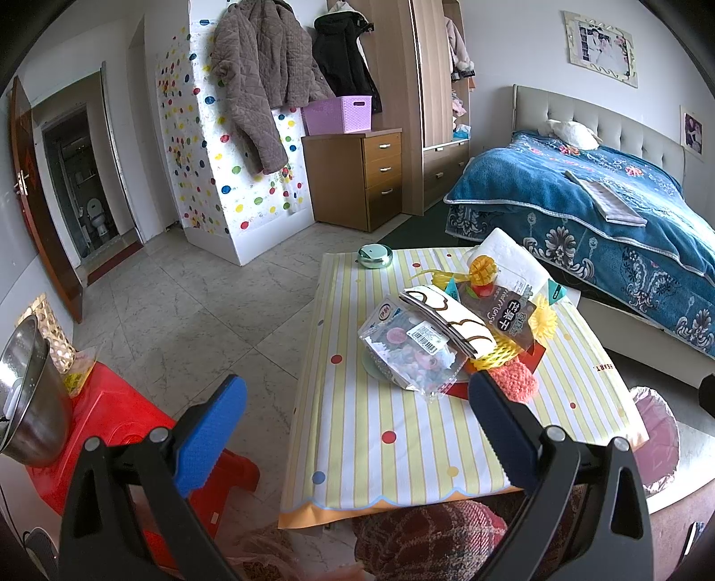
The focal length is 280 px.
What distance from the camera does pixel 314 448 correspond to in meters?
0.26

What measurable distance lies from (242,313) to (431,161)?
4.662ft

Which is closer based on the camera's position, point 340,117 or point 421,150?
point 340,117

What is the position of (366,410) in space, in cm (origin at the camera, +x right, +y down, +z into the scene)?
(1.1, 11.9, 28.6)

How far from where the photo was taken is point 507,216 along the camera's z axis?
609mm

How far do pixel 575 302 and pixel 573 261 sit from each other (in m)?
0.13

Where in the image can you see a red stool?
(103,429)

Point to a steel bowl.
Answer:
(27,398)

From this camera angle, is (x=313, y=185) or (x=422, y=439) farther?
(x=313, y=185)

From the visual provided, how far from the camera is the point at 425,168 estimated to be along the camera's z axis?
152.9 centimetres

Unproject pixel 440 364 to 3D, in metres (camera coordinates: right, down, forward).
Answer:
(0.077, 0.058, 0.241)

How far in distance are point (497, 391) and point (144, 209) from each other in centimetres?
298.7

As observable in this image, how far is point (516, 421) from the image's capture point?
0.07 meters

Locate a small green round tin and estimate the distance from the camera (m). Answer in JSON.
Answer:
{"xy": [374, 256], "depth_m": 0.501}

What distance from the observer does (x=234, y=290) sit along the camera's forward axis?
4.151ft

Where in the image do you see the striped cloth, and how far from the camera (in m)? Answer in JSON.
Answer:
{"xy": [402, 443], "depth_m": 0.251}

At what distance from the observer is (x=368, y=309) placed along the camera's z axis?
419mm

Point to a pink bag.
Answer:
(653, 429)

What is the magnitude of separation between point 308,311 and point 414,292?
0.84 meters

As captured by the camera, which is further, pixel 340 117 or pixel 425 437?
pixel 340 117

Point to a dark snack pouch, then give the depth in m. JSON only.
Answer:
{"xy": [503, 315], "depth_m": 0.297}

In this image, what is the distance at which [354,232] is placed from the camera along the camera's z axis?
5.278ft

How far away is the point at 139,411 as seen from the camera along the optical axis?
0.997 ft
